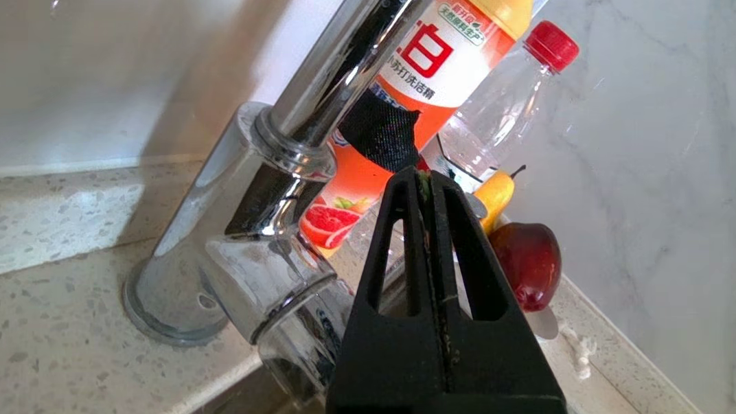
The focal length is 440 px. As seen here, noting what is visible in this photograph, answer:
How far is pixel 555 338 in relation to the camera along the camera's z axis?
0.460 meters

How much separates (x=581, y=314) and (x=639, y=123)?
0.214 metres

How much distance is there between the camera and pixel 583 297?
0.489 meters

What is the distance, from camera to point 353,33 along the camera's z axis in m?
0.148

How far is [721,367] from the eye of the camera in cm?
43.7

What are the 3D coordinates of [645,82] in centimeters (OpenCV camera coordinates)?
(27.2, -12.3, 41.8)

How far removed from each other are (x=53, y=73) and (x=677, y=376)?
58.3 centimetres

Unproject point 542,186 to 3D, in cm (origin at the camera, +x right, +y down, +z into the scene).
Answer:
(19.7, -2.3, 48.8)

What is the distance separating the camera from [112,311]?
19.7 centimetres

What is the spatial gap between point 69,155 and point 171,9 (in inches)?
2.70

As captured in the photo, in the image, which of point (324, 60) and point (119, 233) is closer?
point (324, 60)

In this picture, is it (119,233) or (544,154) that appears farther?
(544,154)

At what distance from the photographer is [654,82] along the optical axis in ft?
1.359

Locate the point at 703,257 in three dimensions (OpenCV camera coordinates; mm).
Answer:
(336, 51, 425)

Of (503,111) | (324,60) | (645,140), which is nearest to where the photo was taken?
(324,60)

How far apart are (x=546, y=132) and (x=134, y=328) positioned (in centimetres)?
43.0

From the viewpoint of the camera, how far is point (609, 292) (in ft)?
1.561

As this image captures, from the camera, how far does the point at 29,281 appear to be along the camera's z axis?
18.3 centimetres

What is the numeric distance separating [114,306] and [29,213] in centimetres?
5.6

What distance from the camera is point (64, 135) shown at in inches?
6.47

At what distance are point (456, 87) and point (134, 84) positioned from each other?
14.8 centimetres

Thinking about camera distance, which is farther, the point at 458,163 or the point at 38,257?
the point at 458,163

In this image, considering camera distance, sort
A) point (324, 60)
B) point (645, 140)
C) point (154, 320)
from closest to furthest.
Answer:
1. point (324, 60)
2. point (154, 320)
3. point (645, 140)
